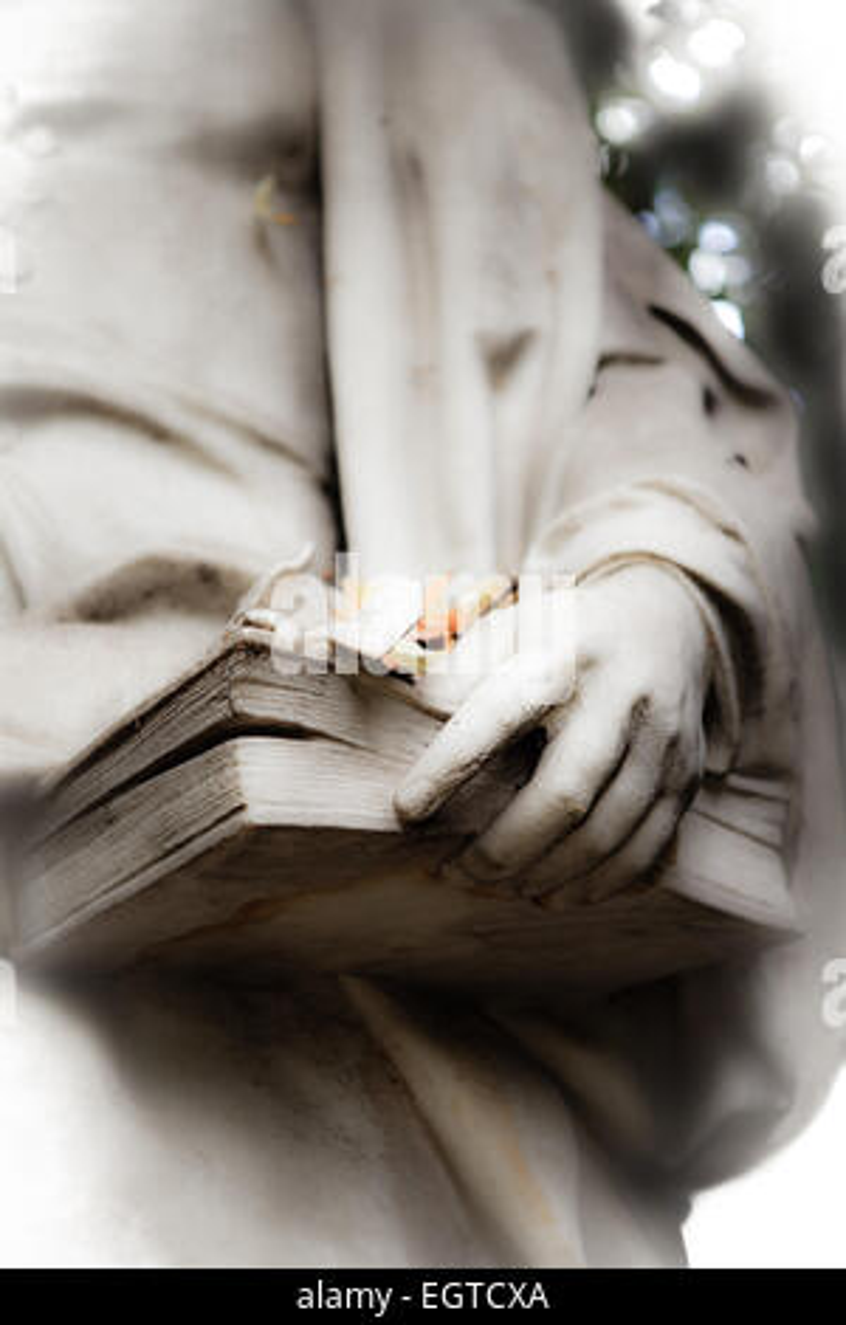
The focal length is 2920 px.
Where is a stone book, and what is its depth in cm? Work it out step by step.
Position in the image: (336, 861)
Edge pixels: (38, 816), (788, 900)
Size in the image = √((788 − 38)² + (900 − 816)²) = 755 px
True size ≈ 35.0 cm
Depth = focal length × true size ÷ size in the image = 2920 × 35.0 ÷ 755 = 135.4 cm
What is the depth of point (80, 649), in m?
1.473
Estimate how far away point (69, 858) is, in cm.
137.5
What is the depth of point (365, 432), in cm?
164.7
